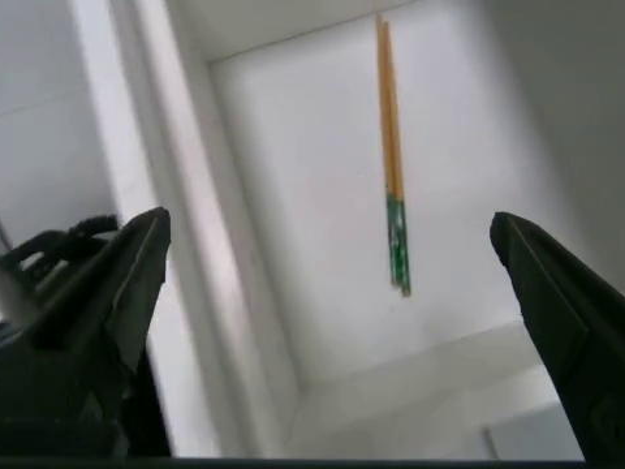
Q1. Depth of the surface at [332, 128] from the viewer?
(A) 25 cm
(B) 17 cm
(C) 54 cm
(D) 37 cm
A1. (D)

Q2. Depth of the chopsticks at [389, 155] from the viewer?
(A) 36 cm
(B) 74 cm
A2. (A)

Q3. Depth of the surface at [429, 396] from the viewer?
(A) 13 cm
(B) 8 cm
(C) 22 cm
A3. (C)

